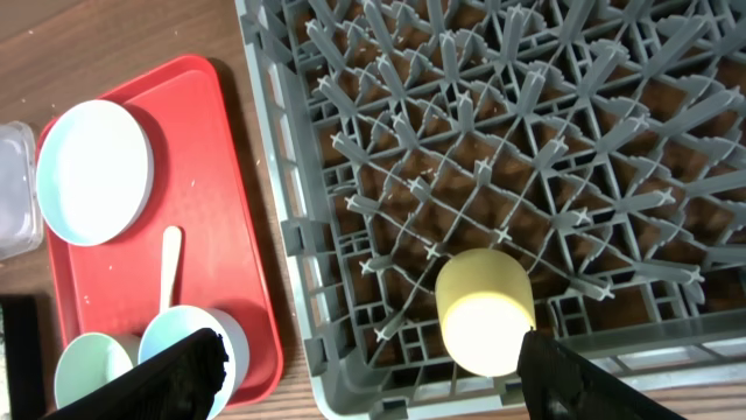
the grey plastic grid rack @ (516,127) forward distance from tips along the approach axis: 279 mm.
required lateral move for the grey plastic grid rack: Right.
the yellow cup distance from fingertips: 158 mm.
